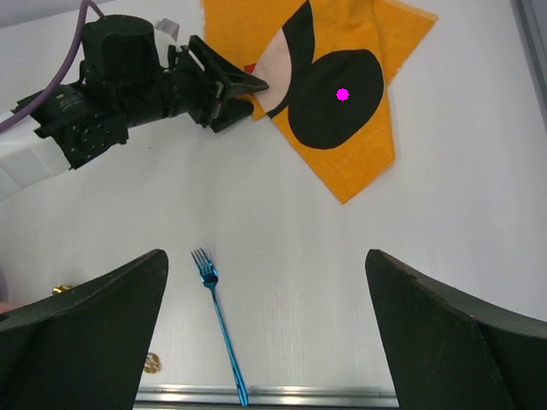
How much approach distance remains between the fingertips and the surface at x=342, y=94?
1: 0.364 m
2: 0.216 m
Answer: 1
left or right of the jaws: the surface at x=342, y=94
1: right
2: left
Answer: 1
